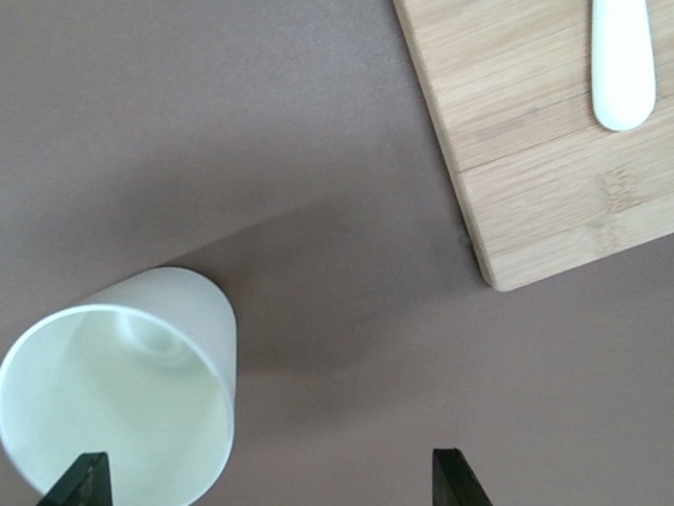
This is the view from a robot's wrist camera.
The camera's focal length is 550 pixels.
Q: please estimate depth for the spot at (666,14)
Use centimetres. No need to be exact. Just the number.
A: 21
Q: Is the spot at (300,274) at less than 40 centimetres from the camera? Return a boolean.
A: true
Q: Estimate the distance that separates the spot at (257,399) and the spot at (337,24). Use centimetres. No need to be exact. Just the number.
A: 17
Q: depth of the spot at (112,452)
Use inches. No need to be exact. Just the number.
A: 8
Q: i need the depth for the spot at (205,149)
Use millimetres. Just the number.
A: 229
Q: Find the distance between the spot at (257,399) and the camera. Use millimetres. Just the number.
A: 258
